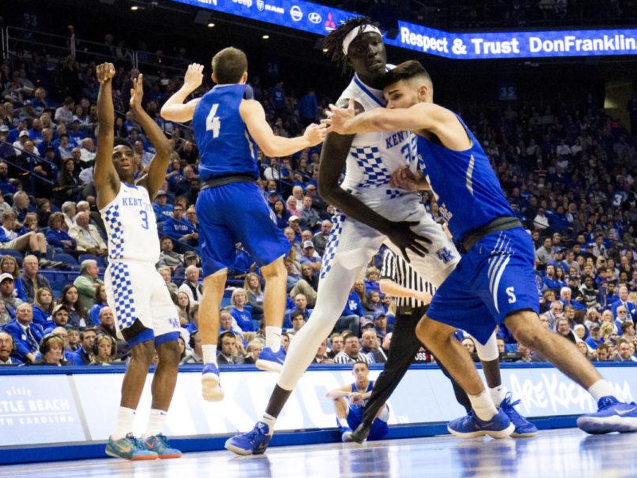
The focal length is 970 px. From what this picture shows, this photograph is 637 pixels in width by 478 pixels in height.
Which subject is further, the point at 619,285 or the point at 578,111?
the point at 578,111

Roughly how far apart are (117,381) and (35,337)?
1.85 m

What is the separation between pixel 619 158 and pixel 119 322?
23251mm

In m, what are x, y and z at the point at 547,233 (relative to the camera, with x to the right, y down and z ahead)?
(5.40, -0.14, 22.72)

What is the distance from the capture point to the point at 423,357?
10.8 meters

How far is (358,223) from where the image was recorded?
5.77 metres

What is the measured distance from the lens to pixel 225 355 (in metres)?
9.69

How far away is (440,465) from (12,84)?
13.7 metres

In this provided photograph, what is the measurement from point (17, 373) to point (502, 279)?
4.05 metres

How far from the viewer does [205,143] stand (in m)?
6.25

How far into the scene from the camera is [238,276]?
44.4 ft

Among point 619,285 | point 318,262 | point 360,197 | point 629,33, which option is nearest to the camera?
point 360,197

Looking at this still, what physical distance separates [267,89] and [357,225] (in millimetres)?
17578

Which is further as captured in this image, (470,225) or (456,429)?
(456,429)

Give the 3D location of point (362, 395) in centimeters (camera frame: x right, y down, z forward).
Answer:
(40, 140, 863)

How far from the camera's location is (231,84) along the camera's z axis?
6422 millimetres

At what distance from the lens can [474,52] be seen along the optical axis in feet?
80.5

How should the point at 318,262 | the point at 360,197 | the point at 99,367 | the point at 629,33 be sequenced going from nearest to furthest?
the point at 360,197, the point at 99,367, the point at 318,262, the point at 629,33

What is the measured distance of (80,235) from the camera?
39.3 feet

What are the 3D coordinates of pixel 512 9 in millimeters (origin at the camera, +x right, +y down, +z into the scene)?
(5189, -6148, 25766)

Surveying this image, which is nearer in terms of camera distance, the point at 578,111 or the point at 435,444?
the point at 435,444

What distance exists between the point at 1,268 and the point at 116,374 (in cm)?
279

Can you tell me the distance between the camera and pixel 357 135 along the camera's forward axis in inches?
223
